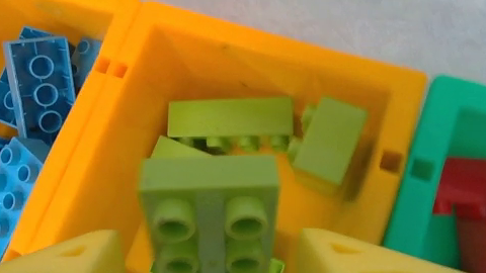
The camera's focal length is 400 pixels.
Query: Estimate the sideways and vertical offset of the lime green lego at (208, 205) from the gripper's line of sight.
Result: 0.0 cm right, then 1.1 cm up.
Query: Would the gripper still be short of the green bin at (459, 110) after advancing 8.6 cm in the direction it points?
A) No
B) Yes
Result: A) No
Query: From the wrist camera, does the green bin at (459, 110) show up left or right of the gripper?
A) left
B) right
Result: B) right
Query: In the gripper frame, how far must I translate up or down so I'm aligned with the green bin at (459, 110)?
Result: 0.9 cm up.
